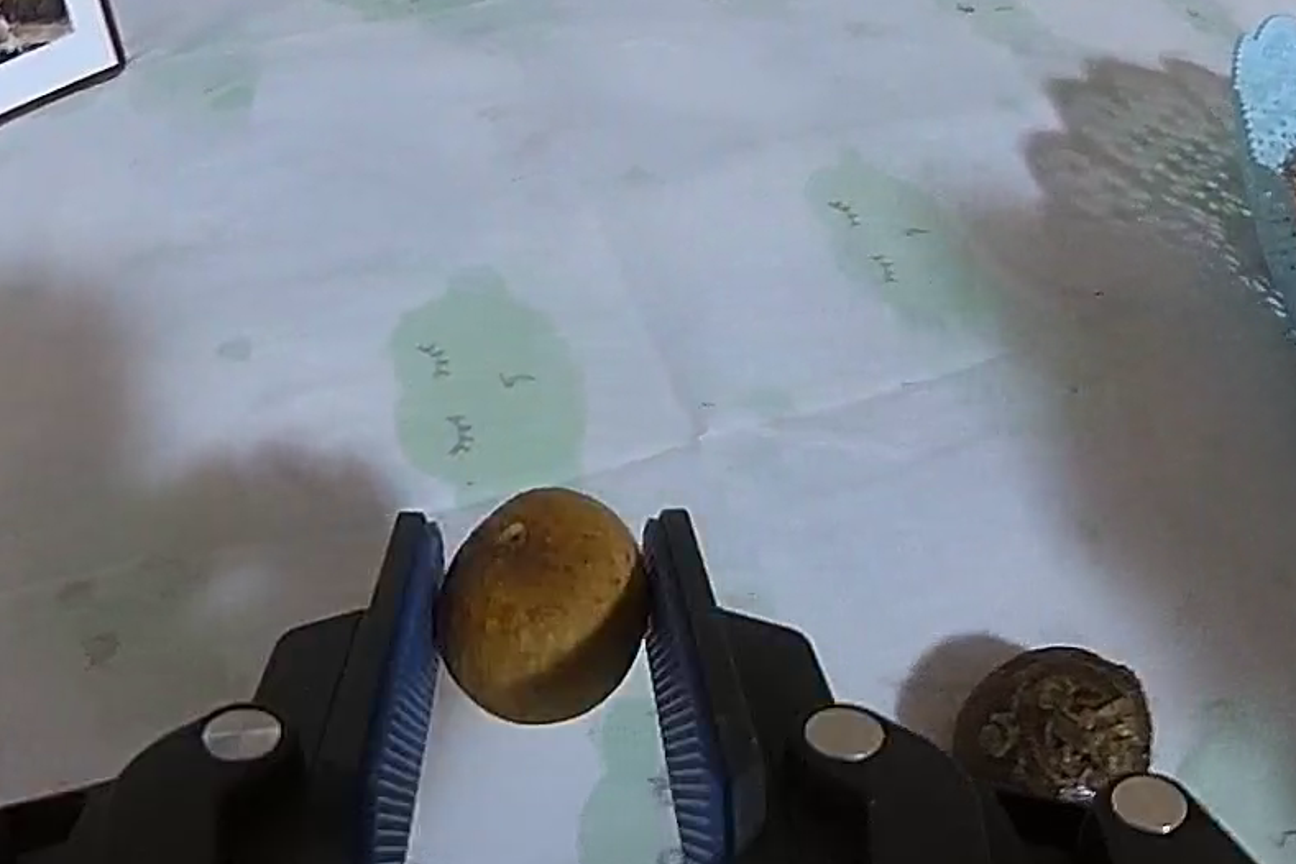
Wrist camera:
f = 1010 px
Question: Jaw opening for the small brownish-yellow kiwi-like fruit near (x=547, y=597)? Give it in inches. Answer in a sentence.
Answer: For the small brownish-yellow kiwi-like fruit near (x=547, y=597), the width is 1.0 inches.

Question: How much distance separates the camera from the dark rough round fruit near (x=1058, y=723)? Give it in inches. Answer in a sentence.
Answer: The distance from the camera to the dark rough round fruit near (x=1058, y=723) is 6.0 inches.

